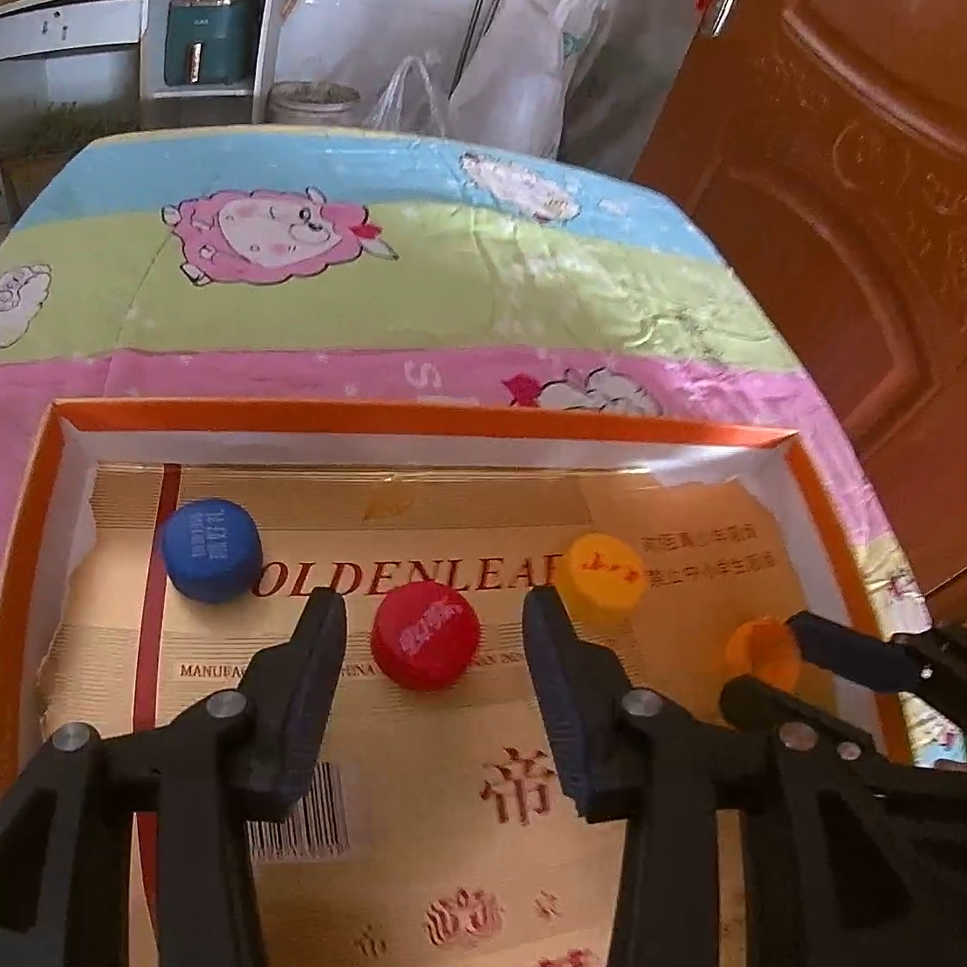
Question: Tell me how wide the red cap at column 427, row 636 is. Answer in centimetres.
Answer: 3.0 centimetres

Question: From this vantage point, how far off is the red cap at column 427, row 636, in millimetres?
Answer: 139 millimetres

